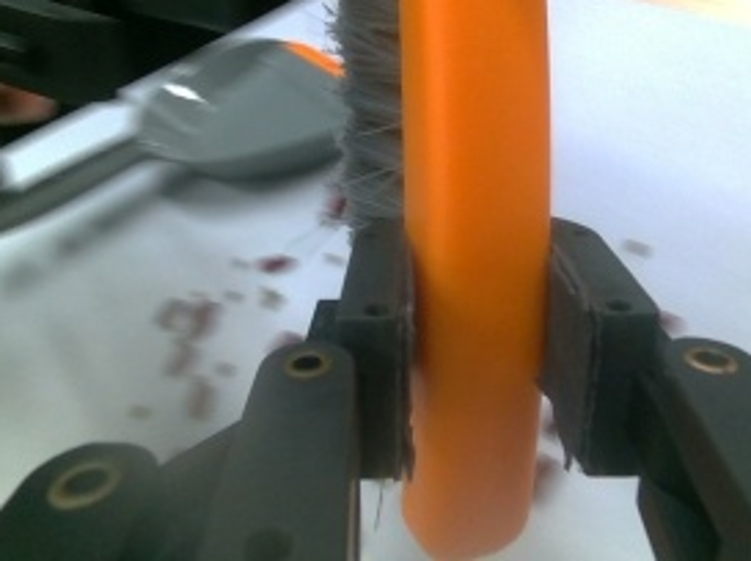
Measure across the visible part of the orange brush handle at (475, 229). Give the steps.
Physical size ≈ 2.1 cm
Edges: (408, 230), (548, 228)
Size in pixels = sqrt((548 - 408)^2 + (230 - 228)^2) = 140 px
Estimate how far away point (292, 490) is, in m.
0.051
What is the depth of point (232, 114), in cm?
42.9
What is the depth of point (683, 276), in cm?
24.3
